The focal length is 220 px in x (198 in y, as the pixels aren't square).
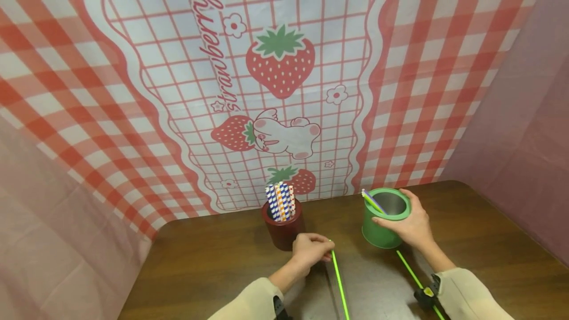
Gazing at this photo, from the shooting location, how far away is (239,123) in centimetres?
49.0

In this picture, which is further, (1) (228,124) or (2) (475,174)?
(2) (475,174)

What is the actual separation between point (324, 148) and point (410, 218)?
0.834 ft

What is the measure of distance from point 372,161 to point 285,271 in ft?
1.304

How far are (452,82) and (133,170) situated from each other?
802 millimetres

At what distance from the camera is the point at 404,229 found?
17.73 inches

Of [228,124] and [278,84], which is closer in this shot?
[278,84]

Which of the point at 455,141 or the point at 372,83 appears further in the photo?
the point at 455,141

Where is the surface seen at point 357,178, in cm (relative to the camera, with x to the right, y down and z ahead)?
(23.6, 6.5, 65.7)

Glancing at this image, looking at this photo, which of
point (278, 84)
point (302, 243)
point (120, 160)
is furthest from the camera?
point (120, 160)

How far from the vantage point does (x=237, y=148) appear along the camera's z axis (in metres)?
0.536

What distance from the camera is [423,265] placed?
0.496 m

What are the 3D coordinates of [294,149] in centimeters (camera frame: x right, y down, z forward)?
(3.9, -2.7, 54.5)

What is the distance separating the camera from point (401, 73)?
1.449 ft

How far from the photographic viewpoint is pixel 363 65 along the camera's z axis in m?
0.413

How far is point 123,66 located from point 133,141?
0.189 m

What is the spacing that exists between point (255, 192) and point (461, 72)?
0.595m

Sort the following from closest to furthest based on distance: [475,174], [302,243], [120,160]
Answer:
[302,243], [120,160], [475,174]

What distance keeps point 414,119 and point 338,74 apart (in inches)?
9.83

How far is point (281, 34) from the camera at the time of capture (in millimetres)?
359

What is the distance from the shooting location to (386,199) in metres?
0.526

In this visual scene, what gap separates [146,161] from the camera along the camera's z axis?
1.814 ft

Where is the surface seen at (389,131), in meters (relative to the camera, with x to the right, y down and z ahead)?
(0.276, -0.077, 0.544)
